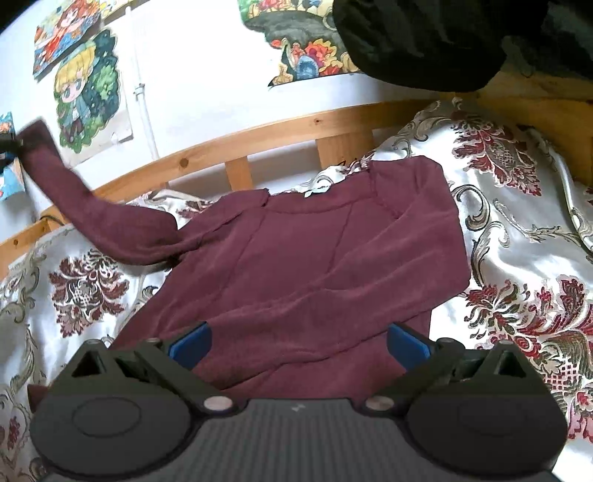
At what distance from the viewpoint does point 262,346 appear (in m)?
0.222

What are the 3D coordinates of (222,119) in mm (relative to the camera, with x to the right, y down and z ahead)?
(-170, -299, 525)

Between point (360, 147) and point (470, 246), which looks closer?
point (470, 246)

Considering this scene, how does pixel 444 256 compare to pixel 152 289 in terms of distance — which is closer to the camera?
pixel 444 256

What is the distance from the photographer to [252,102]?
1.690 ft

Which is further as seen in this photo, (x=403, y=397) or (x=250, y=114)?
(x=250, y=114)

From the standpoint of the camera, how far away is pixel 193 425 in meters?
0.048

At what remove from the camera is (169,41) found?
0.429 metres

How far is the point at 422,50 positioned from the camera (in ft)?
0.785

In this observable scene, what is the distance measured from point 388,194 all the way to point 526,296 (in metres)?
0.220

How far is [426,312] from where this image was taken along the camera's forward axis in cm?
21.6

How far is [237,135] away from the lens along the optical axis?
19.02 inches

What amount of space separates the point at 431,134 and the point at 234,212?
341 mm

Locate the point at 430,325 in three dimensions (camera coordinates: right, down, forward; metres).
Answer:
(0.105, 0.055, 0.204)

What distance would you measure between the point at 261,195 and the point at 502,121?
440 millimetres

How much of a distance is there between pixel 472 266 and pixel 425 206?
0.319 ft

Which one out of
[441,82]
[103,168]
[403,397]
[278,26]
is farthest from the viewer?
[103,168]

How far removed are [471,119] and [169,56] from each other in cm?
62.1

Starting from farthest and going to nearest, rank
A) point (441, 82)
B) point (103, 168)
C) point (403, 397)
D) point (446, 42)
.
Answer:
point (103, 168) → point (441, 82) → point (446, 42) → point (403, 397)

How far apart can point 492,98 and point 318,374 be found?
0.576 metres

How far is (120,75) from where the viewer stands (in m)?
0.445

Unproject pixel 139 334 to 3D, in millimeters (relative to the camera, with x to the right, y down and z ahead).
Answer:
(-182, 86, 266)

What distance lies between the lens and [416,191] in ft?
1.069
